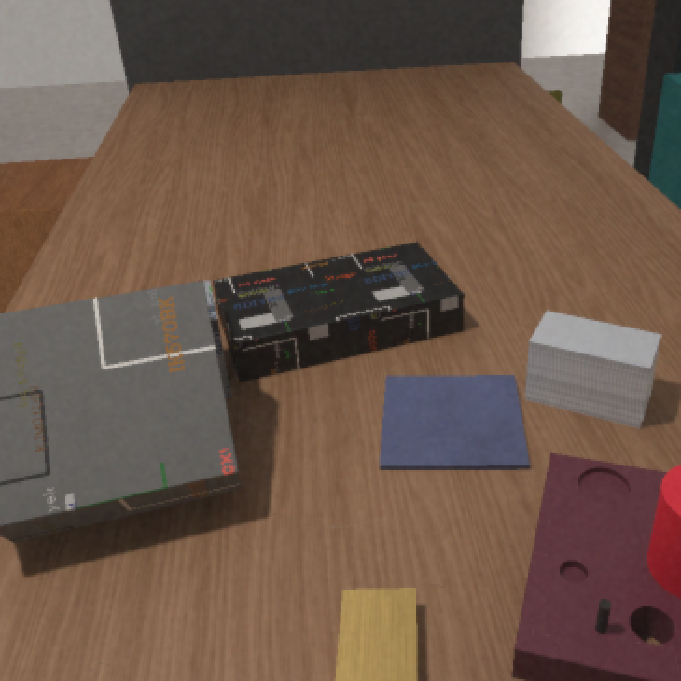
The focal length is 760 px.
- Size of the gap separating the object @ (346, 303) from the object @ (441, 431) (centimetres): 3.3
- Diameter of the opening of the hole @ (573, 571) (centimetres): 1.2
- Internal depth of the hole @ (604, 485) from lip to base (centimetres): 0.3
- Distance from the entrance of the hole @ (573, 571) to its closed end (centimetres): 0.4
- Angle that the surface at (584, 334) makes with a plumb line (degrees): 90
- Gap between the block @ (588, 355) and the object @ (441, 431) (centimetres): 0.4
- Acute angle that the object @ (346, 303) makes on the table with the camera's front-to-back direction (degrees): 76
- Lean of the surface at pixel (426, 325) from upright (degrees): 0
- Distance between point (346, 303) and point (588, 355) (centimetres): 16.9
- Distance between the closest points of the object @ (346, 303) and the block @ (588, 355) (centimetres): 6.6
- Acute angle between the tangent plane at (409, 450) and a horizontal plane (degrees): 0
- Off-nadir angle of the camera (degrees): 57
